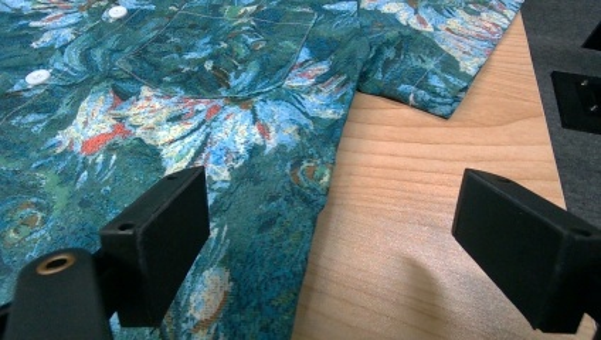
lens-to-point (257, 101) distance (mm)	162
lens-to-shirt seen at (214, 106) distance (mm)	162
lens-to-point (287, 88) distance (mm)	168
lens-to-point (550, 210) distance (mm)	68
lens-to-point (241, 53) distance (mm)	190
lens-to-point (177, 140) distance (mm)	149
